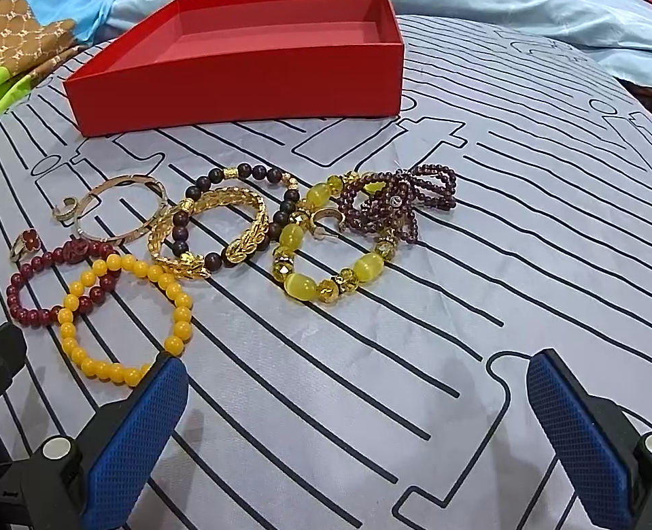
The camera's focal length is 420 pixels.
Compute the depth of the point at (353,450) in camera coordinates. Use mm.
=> roughly 127 millimetres
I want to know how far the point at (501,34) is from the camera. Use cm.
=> roughly 39.9 centimetres
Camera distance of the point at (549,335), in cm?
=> roughly 14.8 centimetres
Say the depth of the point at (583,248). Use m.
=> roughly 0.176 metres
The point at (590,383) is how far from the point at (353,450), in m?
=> roughly 0.092 metres
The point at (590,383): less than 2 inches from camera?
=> no
